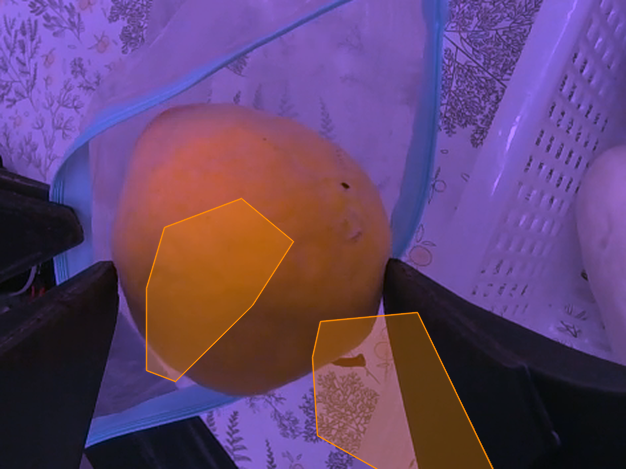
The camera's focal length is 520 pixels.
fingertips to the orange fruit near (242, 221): 0.03 m
